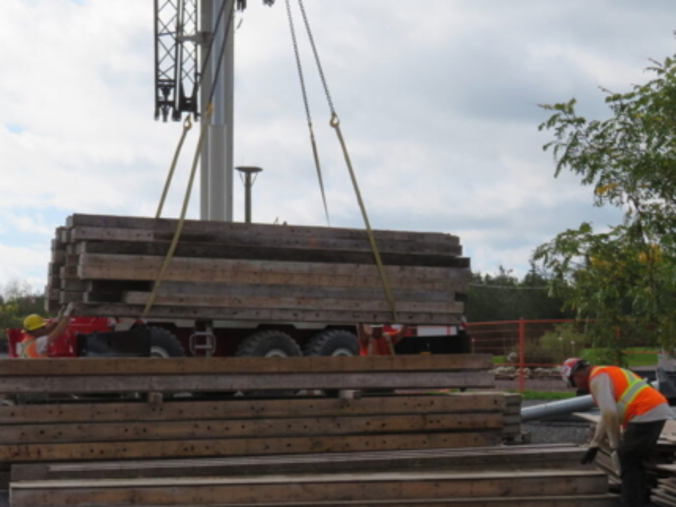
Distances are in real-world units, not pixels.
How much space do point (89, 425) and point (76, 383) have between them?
0.39 meters

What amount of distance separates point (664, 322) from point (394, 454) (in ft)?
15.6

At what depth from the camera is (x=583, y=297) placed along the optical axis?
1347 cm

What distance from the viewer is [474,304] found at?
49588mm

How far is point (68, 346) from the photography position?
1301 cm

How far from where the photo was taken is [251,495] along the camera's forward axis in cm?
811

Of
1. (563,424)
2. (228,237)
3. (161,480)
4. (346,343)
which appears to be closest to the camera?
(161,480)

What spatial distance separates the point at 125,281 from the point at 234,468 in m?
2.08

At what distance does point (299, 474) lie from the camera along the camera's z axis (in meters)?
8.86

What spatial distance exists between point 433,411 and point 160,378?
8.75 feet

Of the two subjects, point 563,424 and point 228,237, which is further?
point 563,424

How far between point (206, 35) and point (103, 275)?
27.3ft

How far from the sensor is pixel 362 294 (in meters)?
10.4

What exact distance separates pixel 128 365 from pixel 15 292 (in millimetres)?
70957

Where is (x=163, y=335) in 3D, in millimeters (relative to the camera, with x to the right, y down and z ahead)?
(-1807, 851, 10842)

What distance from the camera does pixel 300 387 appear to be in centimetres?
974

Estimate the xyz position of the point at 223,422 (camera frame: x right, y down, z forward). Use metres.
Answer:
(-1.03, 1.52, 9.48)

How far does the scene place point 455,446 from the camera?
10220 mm

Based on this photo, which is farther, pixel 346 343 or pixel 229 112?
pixel 229 112

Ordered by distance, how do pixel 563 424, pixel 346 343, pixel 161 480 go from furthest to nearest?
pixel 563 424, pixel 346 343, pixel 161 480

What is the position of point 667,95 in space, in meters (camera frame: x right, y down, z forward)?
(3.94, -1.89, 12.83)

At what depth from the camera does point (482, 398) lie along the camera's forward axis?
10.4 m

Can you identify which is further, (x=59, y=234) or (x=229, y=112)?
(x=229, y=112)
